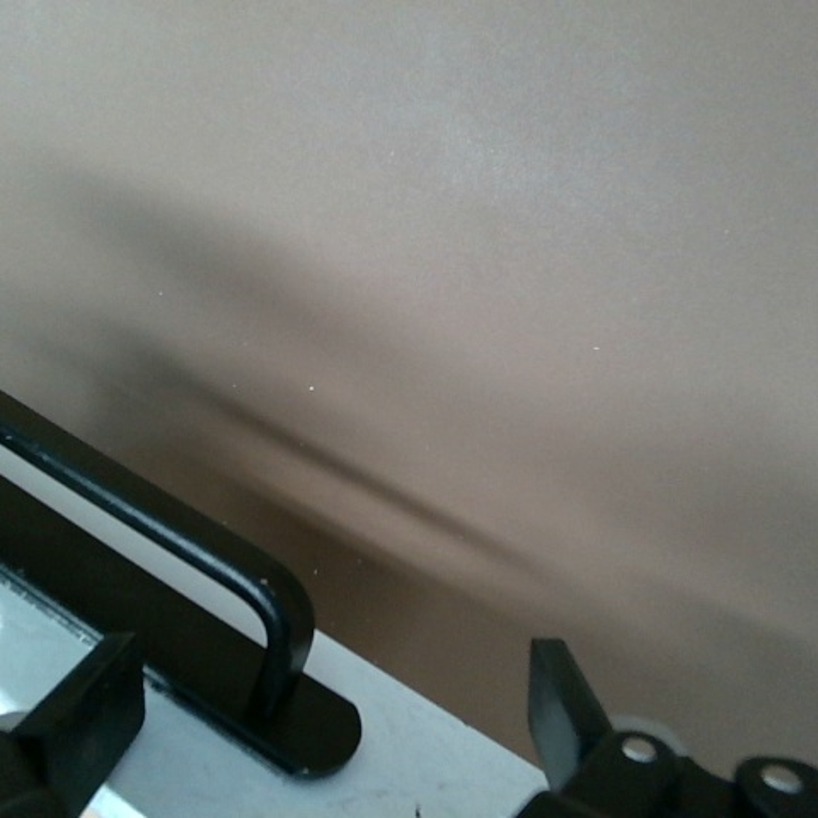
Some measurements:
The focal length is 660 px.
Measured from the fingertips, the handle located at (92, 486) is 7 cm away.
